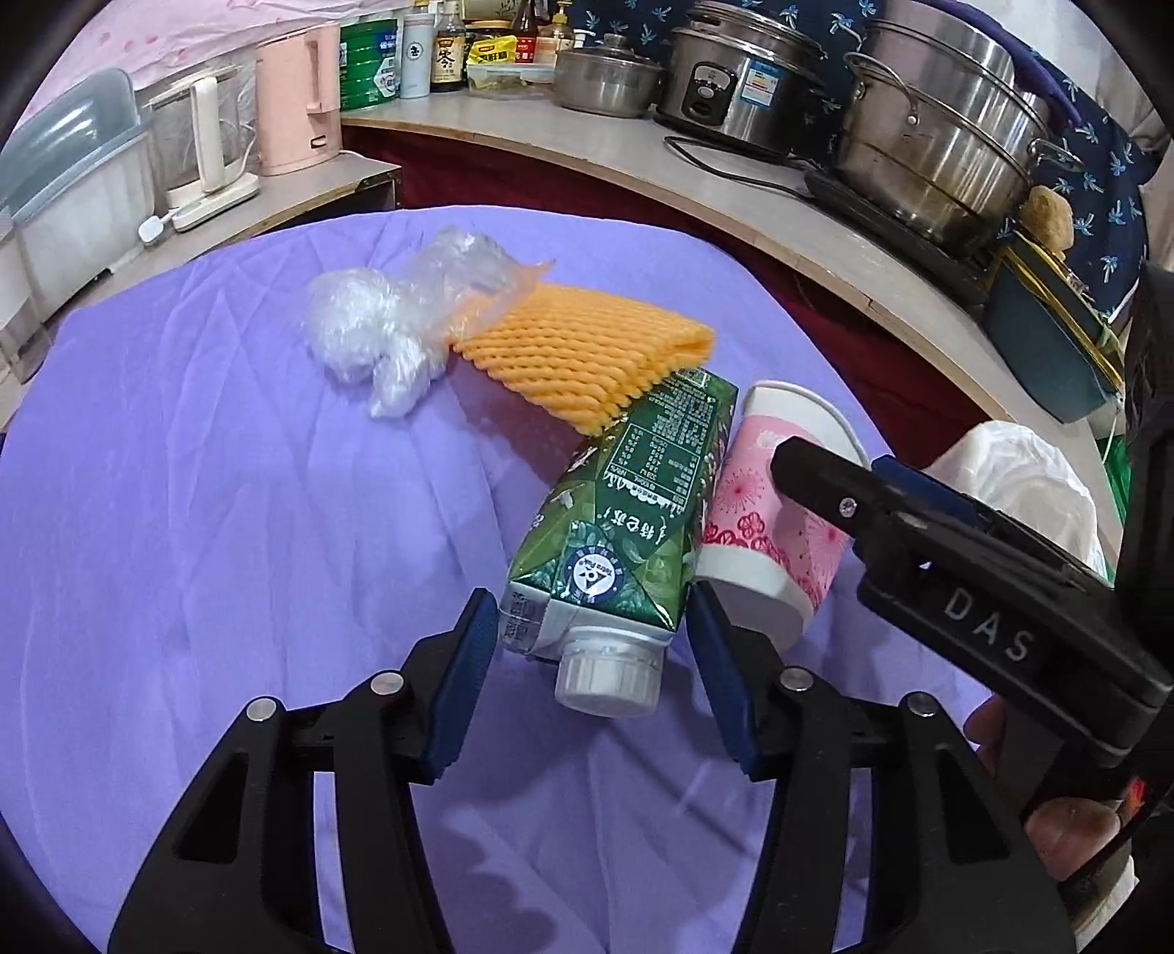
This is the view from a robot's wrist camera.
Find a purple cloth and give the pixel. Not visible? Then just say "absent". column 221, row 514
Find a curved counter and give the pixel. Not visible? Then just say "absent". column 844, row 257
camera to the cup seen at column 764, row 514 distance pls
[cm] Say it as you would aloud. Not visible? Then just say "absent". Fourteen centimetres.
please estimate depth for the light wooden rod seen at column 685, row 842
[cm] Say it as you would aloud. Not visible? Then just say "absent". absent
